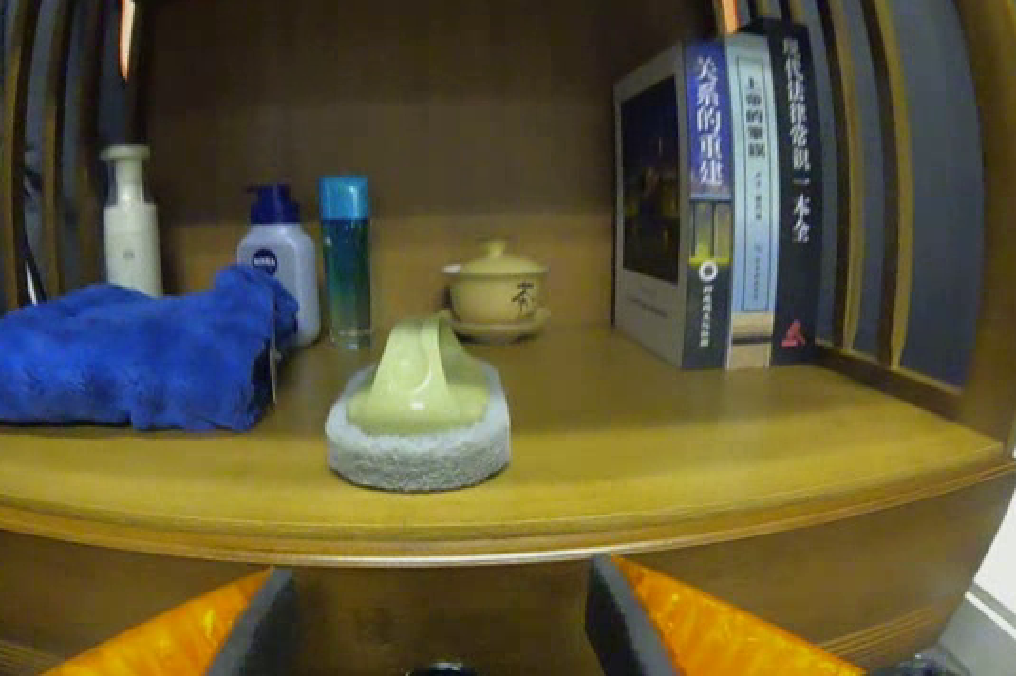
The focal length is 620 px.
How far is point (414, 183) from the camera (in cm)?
53.0
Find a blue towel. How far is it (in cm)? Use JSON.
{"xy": [126, 357], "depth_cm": 25.8}
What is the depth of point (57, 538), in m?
0.182
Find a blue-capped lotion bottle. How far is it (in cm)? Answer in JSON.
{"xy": [282, 249], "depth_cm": 45.1}
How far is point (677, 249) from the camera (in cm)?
38.8
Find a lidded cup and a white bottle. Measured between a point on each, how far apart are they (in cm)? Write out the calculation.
Lidded cup: at (498, 291), depth: about 45.9 cm
White bottle: at (131, 219), depth: about 43.4 cm
Gap across the image: about 29.0 cm
Depth gap = 45.9 - 43.4 = 2.5 cm
Distance = sqrt(gap across the image^2 + depth gap^2) = sqrt(29.0^2 + 2.5^2) = 29.1 cm
